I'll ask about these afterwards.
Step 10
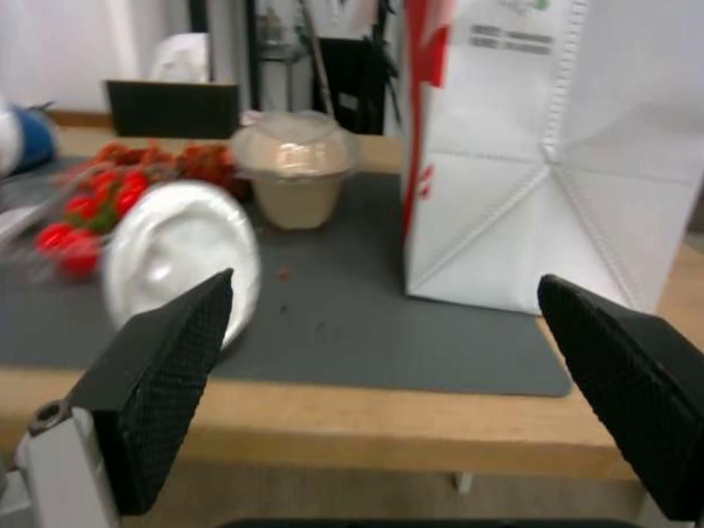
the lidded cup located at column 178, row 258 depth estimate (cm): 23
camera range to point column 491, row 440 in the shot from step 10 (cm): 21
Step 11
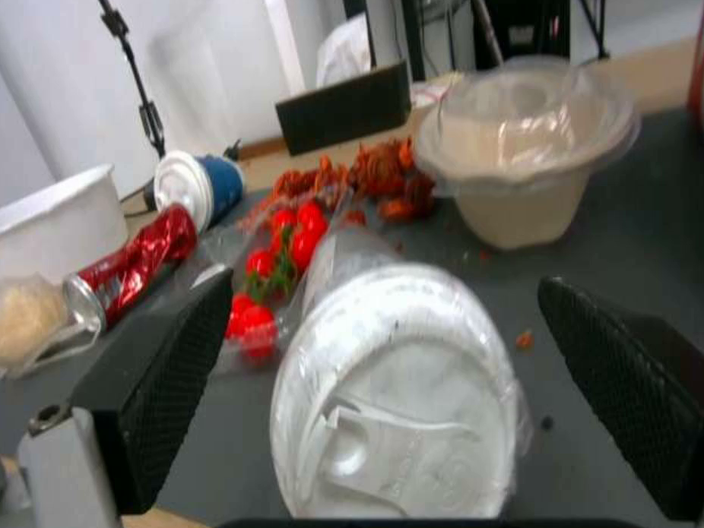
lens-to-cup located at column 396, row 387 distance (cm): 12
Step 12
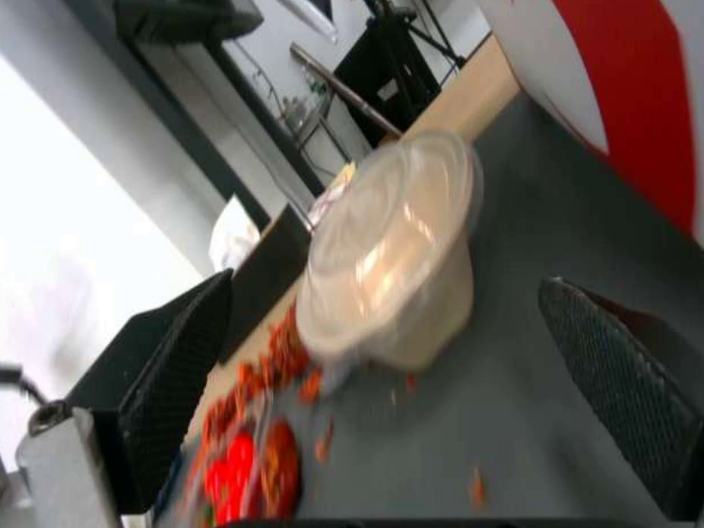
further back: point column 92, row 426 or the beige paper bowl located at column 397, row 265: beige paper bowl located at column 397, row 265
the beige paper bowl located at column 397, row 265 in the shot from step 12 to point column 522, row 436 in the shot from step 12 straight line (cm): 9
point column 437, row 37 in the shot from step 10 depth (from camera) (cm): 26
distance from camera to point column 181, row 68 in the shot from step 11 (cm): 87
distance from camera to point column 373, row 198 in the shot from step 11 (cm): 43
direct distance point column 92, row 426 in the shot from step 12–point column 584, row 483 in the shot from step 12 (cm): 16
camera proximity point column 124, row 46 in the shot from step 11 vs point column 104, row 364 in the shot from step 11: point column 104, row 364 in the shot from step 11
